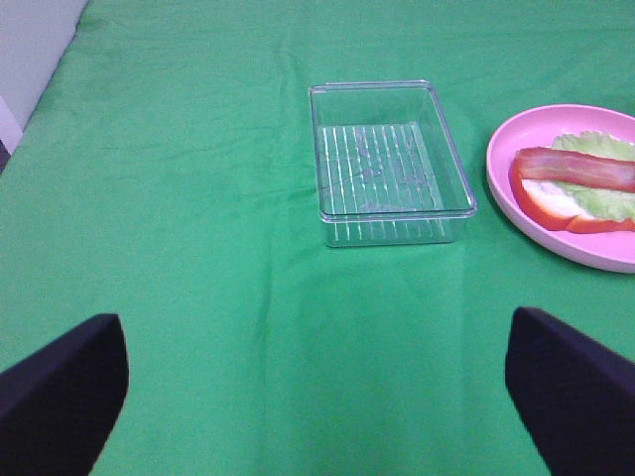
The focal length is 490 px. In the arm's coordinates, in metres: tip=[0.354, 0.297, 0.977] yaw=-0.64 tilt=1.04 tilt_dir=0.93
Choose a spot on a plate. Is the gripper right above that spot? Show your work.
Plate: at (609, 252)
Spot straight below the gripper: below the picture
Gap right in the picture ≈ 0.267 m
Gap up in the picture ≈ 0.195 m
Picture right, in the arm's axes = (cos(yaw), sin(yaw)) = (cos(-0.64), sin(-0.64)) = (0.802, -0.597)
Picture up, in the arm's axes = (-sin(yaw), cos(yaw)) = (0.597, 0.802)
Move = gap right · picture right + gap up · picture up = 0.267 · (0.802, -0.597) + 0.195 · (0.597, 0.802) = (0.331, -0.003) m
Goal = tip + move = (0.354, 0.297) + (0.331, -0.003) = (0.685, 0.294) m
Distance to move = √(0.331² + (-0.003)²) = 0.331 m
Lined up (within 0.02 m)? 0.331 ≥ 0.02, so no
